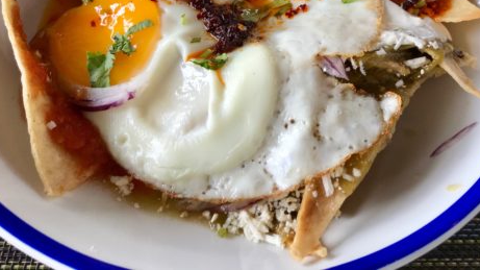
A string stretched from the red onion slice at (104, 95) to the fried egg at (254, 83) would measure six centimetres.
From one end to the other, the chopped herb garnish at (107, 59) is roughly three centimetres.
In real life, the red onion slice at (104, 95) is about three centimetres long.
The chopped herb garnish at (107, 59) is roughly one centimetre across.
